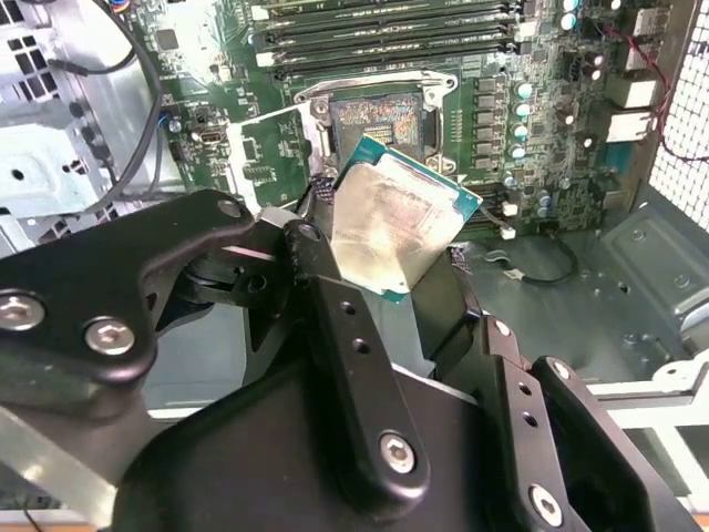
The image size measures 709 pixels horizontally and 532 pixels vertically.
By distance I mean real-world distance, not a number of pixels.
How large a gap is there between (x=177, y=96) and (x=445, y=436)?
0.912ft

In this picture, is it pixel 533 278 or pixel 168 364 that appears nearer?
pixel 168 364

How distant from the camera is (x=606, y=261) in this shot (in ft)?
0.903

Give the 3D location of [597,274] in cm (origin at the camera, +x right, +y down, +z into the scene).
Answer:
(15.9, 0.7, 28.3)

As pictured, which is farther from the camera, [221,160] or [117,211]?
[117,211]

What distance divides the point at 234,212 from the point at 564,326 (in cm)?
22.7

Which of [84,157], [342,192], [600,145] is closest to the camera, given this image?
[342,192]

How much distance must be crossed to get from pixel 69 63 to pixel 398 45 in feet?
0.688

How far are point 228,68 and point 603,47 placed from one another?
0.740ft

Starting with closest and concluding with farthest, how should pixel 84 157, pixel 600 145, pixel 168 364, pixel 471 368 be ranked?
pixel 471 368 < pixel 84 157 < pixel 168 364 < pixel 600 145

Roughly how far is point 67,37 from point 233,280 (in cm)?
27.2

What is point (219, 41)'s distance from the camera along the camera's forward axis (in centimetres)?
26.2

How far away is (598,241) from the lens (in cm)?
28.4

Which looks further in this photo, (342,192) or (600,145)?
(600,145)

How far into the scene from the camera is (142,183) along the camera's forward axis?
33.4 cm

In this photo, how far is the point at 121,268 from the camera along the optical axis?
0.072 m

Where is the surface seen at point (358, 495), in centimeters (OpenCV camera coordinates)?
(0.1, 3.1, 5.8)

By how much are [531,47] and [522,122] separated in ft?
0.170

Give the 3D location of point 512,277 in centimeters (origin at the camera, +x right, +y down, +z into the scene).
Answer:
(11.1, 0.9, 30.5)

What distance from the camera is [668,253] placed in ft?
0.777

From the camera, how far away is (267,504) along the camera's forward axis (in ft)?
0.178

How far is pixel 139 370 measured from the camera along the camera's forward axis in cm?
6.0

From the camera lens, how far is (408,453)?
6.3 cm
